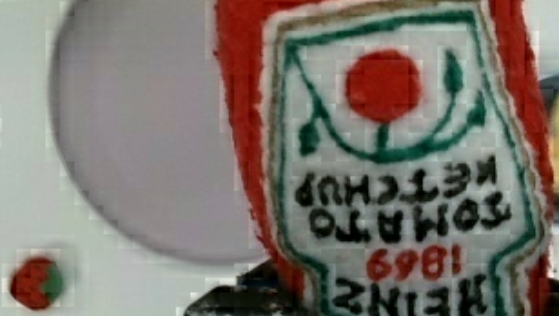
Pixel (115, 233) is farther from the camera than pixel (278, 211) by 31.2 centimeters.
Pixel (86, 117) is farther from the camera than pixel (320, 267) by 31.5 centimeters.
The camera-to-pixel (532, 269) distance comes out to 12.8 centimeters.
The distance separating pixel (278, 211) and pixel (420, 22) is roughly 5.2 centimeters.
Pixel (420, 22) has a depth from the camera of 12.3 centimeters.
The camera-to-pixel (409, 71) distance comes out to 12.3 centimeters.
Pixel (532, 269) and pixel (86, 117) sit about 38.0 centimeters from each other.
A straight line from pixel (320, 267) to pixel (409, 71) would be 4.8 centimeters long.
